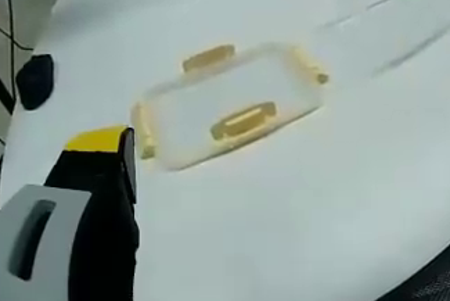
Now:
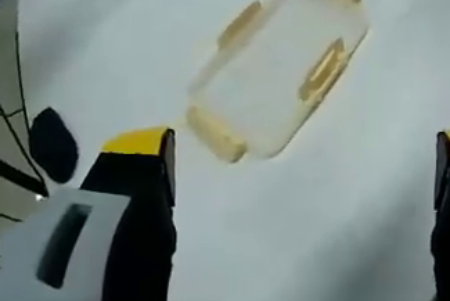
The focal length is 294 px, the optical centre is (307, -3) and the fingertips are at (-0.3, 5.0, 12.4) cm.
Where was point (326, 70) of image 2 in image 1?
[245, 122]
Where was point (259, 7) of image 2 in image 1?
[232, 52]
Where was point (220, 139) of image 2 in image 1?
[142, 136]
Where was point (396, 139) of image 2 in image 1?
[286, 207]
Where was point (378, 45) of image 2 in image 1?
[316, 124]
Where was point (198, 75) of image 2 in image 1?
[159, 85]
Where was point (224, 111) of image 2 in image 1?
[157, 119]
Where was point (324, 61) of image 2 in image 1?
[246, 114]
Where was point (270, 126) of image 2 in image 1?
[183, 147]
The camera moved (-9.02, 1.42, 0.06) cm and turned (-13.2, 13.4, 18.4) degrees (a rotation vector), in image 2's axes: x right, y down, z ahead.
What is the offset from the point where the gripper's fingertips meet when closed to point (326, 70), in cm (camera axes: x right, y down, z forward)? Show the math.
Match in image 1: (245, 122)
Lens distortion: large, but it mostly cancels out here
With the camera's turn undone = (245, 122) rotated by (13.2, -13.4, -18.4) degrees = (210, 77)
Shift in x = 210 - 326 = -116 px
Pixels from centre = 210 - 307 = -97 px
Depth = (focal length * move right - pixels from centre * move ahead) / shift = (294 * (-9.02) - (-97) * 0.06) / (-116) = (-2651.88 - (-5.82)) / (-116) = -2646.06 / (-116) = 22.8 cm
Right of the camera = (x - centre x) * depth / focal length = (326 - 307) * 22.8 / 294 = 1.5 cm
Down from the camera = (y - centre y) * depth / focal length = (70 - (-3)) * 22.8 / 294 = 5.7 cm
Offset = (right, down, depth) - fingertips = (1.5, 5.7, 22.8) - (-0.3, 5.0, 12.4) = (1.8, 0.7, 10.4) cm
Between the fingers? no
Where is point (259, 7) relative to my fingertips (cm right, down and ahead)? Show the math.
Match in image 1: (232, 52)
Lens distortion: small
With the camera's turn undone = (232, 52) rotated by (13.2, -13.4, -18.4) degrees = (169, 20)
Shift in x = 169 - 259 = -90 px
Pixels from centre = 169 - 307 = -138 px
Depth = (focal length * move right - pixels from centre * move ahead) / shift = (294 * (-9.02) - (-138) * 0.06) / (-90) = (-2651.88 - (-8.28)) / (-90) = -2643.6 / (-90) = 29.4 cm
Right of the camera = (x - centre x) * depth / focal length = (259 - 307) * 29.4 / 294 = -4.8 cm
Down from the camera = (y - centre y) * depth / focal length = (7 - (-3)) * 29.4 / 294 = 1.0 cm
Offset = (right, down, depth) - fingertips = (-4.8, 1.0, 29.4) - (-0.3, 5.0, 12.4) = (-4.5, -4.0, 17.0) cm
Between the fingers? no
